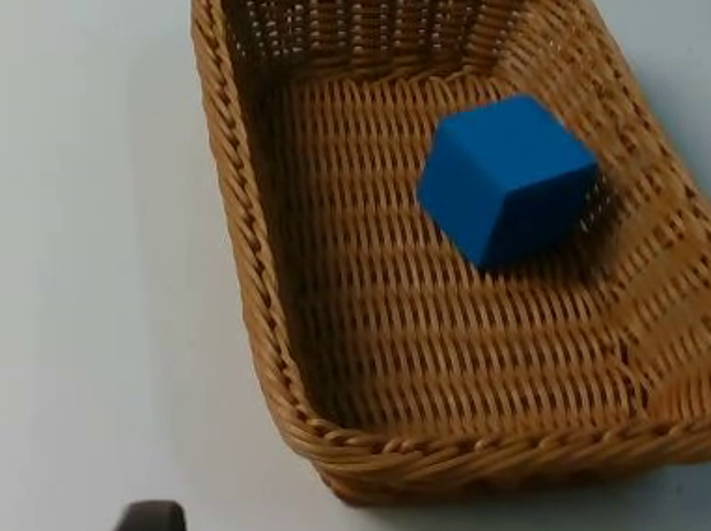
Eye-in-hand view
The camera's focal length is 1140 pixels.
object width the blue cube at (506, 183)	79 mm
